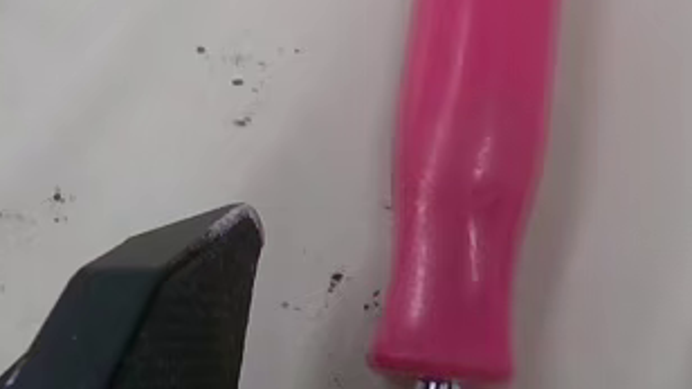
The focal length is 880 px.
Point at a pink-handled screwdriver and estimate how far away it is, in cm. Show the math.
Pixel: (477, 118)
Edges: (395, 241), (516, 254)
Apparent size = √((516 − 395)² + (254 − 241)²) = 122 px
Actual size ≈ 1.5 cm
Distance = focal length × actual size / apparent size = 880 × 1.5 / 122 = 10.8 cm
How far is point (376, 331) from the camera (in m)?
0.119
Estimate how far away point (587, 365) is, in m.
0.117
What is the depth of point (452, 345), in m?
0.104
